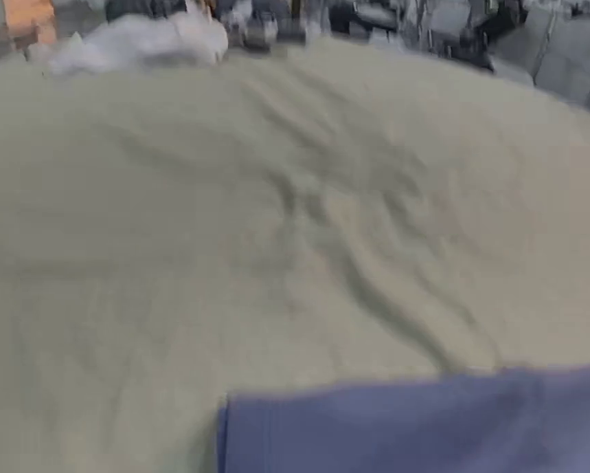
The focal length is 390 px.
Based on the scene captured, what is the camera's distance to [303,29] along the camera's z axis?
881mm

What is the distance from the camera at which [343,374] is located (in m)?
0.198

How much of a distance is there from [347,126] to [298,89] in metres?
0.138

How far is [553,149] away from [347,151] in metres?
0.443

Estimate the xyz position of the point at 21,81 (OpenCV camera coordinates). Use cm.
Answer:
(-51.2, -33.0, 60.6)

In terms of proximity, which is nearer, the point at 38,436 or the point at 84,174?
the point at 38,436

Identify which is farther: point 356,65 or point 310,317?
point 356,65

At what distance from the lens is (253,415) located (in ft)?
0.555

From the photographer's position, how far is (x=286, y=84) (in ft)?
1.876

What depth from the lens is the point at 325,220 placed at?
30.2cm

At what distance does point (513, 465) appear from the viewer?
0.163 m

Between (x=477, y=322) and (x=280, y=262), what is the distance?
5.44 inches

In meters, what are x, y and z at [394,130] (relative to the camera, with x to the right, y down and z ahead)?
(0.123, -0.137, 0.476)

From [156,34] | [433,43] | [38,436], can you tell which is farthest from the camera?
[433,43]

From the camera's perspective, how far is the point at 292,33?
0.873m

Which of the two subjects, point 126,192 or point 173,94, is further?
point 173,94

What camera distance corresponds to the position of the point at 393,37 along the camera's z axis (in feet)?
11.032

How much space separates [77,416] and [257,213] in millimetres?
191

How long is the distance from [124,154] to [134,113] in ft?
0.371

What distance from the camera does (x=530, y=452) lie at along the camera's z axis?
0.554 ft

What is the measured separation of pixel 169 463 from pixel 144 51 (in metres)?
0.691

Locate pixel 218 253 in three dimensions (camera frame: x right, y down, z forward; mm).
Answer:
(-51, 11, 259)

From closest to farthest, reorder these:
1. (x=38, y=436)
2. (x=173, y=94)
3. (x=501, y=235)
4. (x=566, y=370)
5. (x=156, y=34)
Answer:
(x=38, y=436) → (x=566, y=370) → (x=501, y=235) → (x=173, y=94) → (x=156, y=34)
